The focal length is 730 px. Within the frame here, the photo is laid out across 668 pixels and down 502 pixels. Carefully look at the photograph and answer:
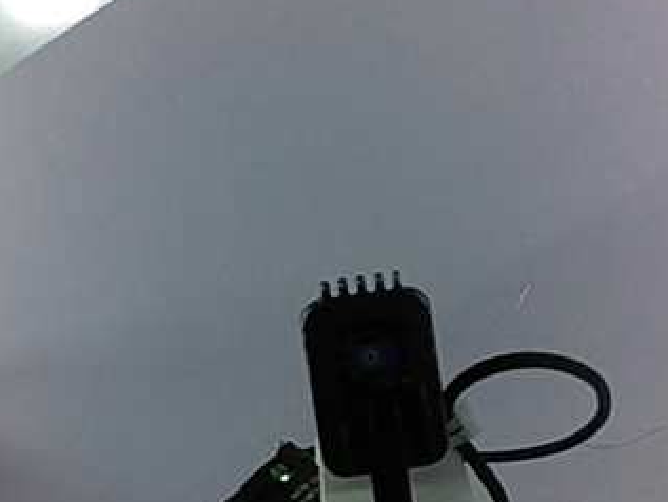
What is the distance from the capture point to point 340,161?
0.738m

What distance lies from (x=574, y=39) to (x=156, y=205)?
1.597 feet

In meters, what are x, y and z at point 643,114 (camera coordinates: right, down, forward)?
(0.341, -0.157, 0.751)

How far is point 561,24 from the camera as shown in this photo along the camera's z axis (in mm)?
765

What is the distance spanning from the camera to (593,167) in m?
0.740

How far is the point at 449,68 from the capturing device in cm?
75.4

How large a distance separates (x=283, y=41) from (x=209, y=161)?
151 millimetres

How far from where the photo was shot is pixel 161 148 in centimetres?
73.9

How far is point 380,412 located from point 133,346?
0.560 meters

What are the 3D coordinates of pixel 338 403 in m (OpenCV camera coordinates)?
(0.001, 0.042, 0.196)

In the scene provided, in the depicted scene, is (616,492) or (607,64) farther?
(607,64)

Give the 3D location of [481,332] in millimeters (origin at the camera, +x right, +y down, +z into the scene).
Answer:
(148, 81, 714)

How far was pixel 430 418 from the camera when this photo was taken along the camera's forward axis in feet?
0.635

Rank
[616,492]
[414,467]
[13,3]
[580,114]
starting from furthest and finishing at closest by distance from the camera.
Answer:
[13,3]
[580,114]
[616,492]
[414,467]

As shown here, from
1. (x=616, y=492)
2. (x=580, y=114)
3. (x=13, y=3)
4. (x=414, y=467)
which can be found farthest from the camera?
(x=13, y=3)

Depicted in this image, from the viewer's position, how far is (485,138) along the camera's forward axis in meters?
0.743

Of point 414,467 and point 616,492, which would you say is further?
point 616,492

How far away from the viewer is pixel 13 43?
3.905 feet

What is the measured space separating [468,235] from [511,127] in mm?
126

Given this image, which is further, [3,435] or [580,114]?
[580,114]

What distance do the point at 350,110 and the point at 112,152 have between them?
9.93 inches

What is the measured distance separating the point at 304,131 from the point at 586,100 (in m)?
0.308

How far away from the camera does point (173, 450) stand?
69.5 cm
